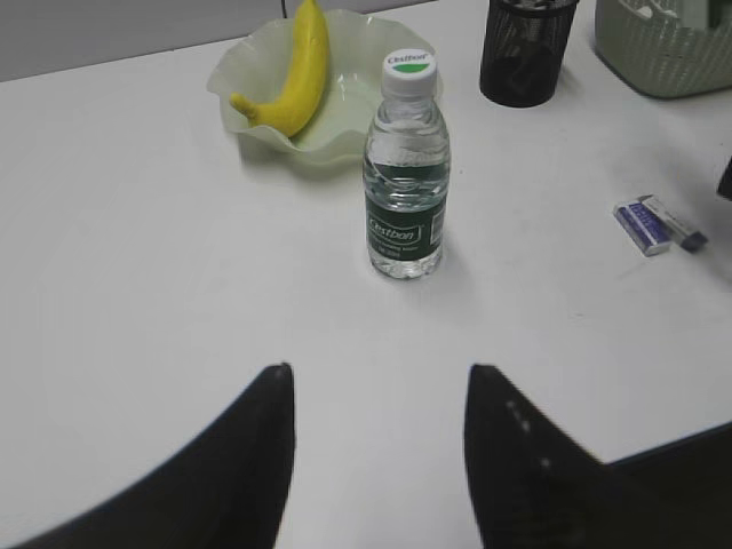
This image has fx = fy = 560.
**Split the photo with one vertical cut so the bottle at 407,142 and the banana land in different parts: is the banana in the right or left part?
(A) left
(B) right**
A

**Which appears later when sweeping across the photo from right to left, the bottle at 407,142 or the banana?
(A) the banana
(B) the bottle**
A

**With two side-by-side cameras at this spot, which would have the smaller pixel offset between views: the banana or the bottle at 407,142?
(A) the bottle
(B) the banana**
B

